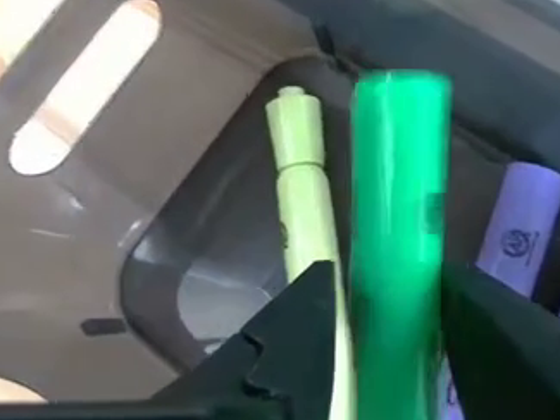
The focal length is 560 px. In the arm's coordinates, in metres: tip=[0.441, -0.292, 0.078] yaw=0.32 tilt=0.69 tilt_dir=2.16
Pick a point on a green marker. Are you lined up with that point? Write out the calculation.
Green marker: at (395, 290)
Going straight down, the gripper lands at: (395, 282)
Error right in the image: about 0.002 m
Error up in the image: about -0.003 m
Image right, in the arm's axes = (cos(yaw), sin(yaw)) = (cos(0.32), sin(0.32)) = (0.949, 0.315)
Image up, in the arm's axes = (-sin(yaw), cos(yaw)) = (-0.315, 0.949)
Move = error right * image right + error up * image up = 0.002 * (0.949, 0.315) + (-0.003) * (-0.315, 0.949) = (0.003, -0.002) m
Target = tip + move = (0.441, -0.292) + (0.003, -0.002) = (0.444, -0.294) m
Distance to move = sqrt(0.003^2 + (-0.002)^2) = 0.004 m
Lined up (within 0.02 m)? 0.004 < 0.02, so yes
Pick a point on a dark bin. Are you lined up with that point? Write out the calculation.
Dark bin: at (38, 248)
Going straight down, the gripper lands at: (395, 282)
Error right in the image: about -0.142 m
Error up in the image: about 0.025 m
Image right, in the arm's axes = (cos(yaw), sin(yaw)) = (cos(0.32), sin(0.32)) = (0.949, 0.315)
Image up, in the arm's axes = (-sin(yaw), cos(yaw)) = (-0.315, 0.949)
Move = error right * image right + error up * image up = -0.142 * (0.949, 0.315) + 0.025 * (-0.315, 0.949) = (-0.143, -0.021) m
Target = tip + move = (0.441, -0.292) + (-0.143, -0.021) = (0.298, -0.313) m
Distance to move = sqrt((-0.143)^2 + (-0.021)^2) = 0.145 m
Lined up (within 0.02 m)? 0.145 >= 0.02, so no
